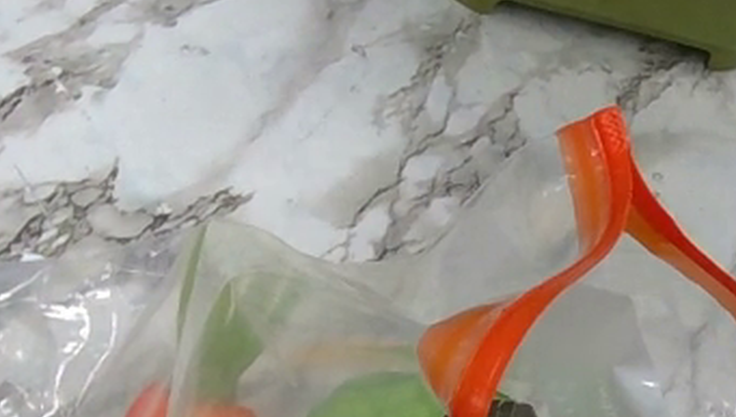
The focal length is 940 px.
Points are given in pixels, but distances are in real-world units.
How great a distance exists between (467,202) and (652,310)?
10.4 centimetres

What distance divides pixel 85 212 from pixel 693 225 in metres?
0.29

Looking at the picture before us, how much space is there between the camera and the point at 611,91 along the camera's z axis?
504 millimetres

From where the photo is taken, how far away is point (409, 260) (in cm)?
42.9

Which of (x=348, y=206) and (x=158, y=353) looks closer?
(x=158, y=353)

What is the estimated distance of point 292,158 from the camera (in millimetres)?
448

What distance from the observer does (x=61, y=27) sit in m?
0.47

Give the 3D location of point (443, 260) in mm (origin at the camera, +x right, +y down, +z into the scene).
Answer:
(35, 24, 428)

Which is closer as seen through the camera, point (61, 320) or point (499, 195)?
point (61, 320)

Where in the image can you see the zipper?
[603,189]

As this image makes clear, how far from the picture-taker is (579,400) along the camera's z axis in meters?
0.39

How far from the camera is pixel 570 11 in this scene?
49.7cm

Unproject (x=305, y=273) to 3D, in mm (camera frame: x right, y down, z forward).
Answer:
(-25, 28, 405)

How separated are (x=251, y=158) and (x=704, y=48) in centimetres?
25.4

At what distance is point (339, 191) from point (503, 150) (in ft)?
0.29

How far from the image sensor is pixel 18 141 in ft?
1.41

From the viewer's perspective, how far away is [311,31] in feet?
1.61
